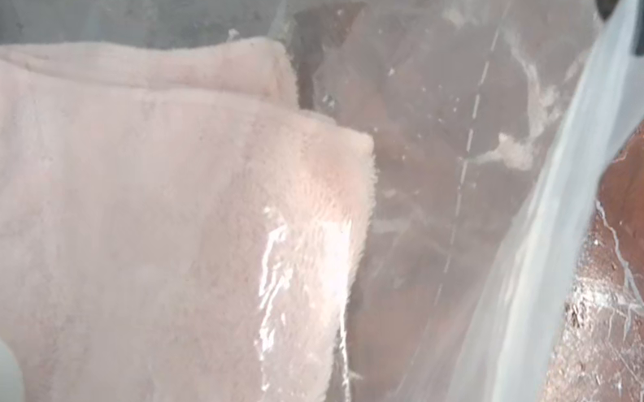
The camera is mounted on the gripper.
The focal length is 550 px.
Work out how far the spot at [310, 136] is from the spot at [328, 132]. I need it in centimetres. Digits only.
0.6
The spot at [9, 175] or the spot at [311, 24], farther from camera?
spot at [311, 24]
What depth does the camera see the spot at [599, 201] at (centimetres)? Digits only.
26.6
